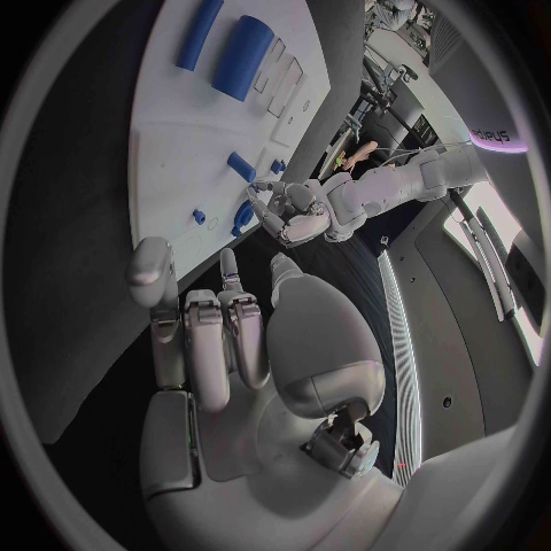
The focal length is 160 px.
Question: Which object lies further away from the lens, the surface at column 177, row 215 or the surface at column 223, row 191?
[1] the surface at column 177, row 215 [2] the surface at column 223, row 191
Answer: [2] the surface at column 223, row 191

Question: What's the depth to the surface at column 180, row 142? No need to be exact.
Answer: 4 inches

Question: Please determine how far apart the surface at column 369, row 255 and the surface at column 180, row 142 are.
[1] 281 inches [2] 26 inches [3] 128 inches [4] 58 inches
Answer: [3] 128 inches

